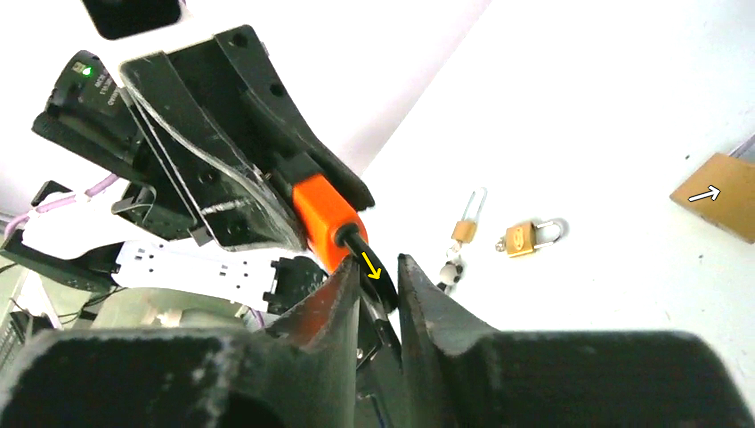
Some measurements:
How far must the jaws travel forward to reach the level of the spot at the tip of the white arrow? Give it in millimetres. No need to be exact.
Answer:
Roughly 126 mm ahead of the tips.
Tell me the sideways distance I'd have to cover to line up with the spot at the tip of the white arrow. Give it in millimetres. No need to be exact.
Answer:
About 271 mm right.
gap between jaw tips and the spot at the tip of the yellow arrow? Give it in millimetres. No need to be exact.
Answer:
Approximately 17 mm.
